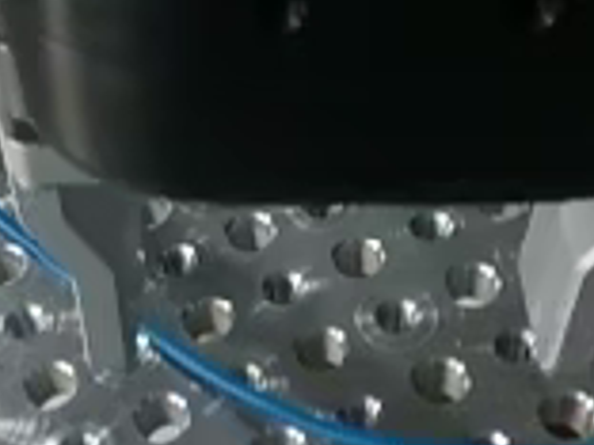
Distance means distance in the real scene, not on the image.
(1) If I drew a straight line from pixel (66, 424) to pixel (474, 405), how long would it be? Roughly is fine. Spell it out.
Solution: sixty-five millimetres
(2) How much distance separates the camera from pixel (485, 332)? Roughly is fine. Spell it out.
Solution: one hundred eighty-nine millimetres
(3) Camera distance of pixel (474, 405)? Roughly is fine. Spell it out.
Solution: one hundred eighty millimetres
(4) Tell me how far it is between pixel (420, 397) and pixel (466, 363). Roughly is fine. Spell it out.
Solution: ten millimetres
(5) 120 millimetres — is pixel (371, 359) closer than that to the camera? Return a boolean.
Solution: false
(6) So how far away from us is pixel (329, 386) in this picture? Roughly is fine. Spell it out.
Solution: one hundred eighty-four millimetres
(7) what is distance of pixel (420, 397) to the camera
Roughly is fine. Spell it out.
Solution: one hundred eighty-two millimetres
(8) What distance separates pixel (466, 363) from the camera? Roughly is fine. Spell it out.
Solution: one hundred eighty-five millimetres
